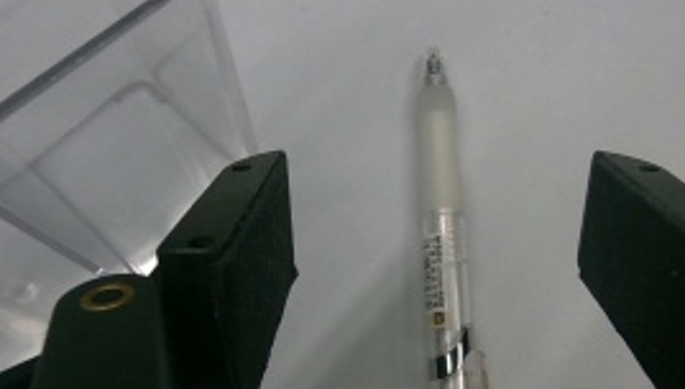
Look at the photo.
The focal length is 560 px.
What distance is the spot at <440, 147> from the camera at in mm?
161 mm
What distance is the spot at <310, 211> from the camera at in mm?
157 mm
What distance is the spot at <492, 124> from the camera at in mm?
166 mm
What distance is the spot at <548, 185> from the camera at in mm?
158 mm
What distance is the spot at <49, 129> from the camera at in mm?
77 mm
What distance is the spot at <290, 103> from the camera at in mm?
170 mm
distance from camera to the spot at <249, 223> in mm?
85 mm
